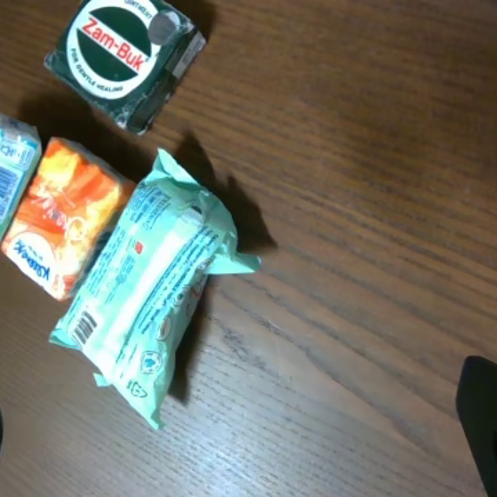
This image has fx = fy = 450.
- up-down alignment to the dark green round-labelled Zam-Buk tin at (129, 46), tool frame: 0.069 metres up
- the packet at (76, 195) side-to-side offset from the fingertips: 0.072 metres left
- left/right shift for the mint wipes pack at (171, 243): 0.021 metres left
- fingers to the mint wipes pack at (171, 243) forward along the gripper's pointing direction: 0.120 metres
